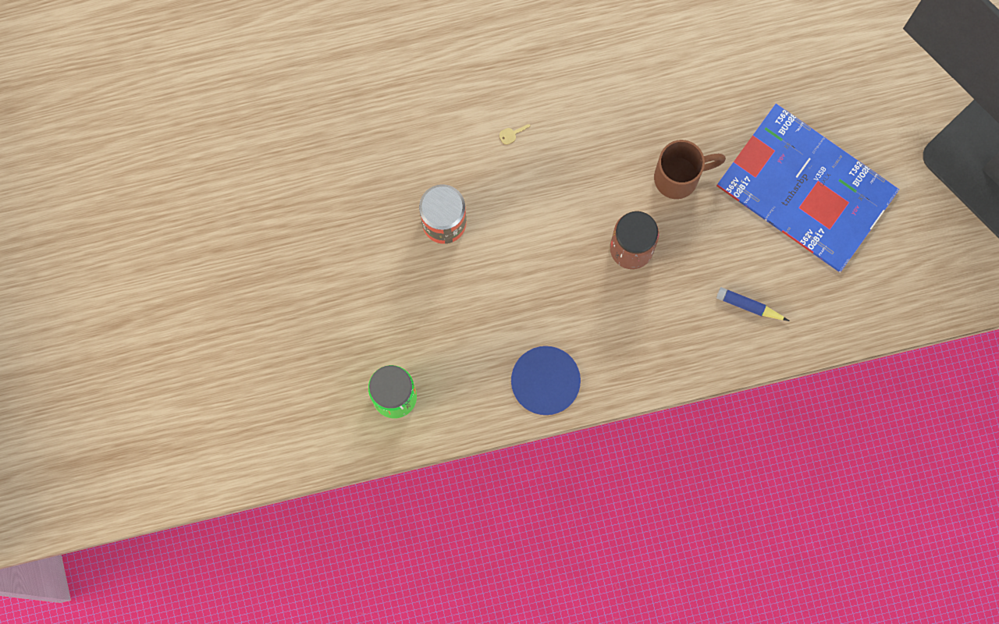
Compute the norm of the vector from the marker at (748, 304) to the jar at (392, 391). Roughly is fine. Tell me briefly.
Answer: Somewhere around 0.5 m.
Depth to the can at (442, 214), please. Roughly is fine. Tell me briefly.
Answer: Roughly 3.2 m from the viewpoint.
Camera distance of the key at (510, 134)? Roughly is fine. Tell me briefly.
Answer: Roughly 3.4 m.
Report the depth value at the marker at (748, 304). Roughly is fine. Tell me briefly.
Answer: It's roughly 3.3 m from the lens.
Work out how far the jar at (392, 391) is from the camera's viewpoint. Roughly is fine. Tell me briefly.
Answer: 3.2 m, roughly.
